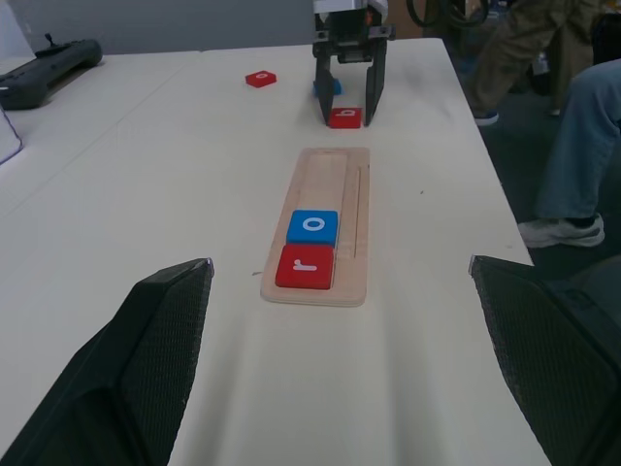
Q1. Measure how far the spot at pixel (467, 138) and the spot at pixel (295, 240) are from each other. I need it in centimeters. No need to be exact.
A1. 20 cm.

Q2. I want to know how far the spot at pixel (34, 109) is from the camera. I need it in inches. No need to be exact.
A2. 19 in.

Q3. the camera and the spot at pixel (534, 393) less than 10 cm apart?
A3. Yes.

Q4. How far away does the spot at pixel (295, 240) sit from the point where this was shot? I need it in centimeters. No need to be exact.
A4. 24 cm.

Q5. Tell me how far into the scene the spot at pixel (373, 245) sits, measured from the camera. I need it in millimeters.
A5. 241 mm.

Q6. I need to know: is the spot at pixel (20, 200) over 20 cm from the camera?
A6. Yes.

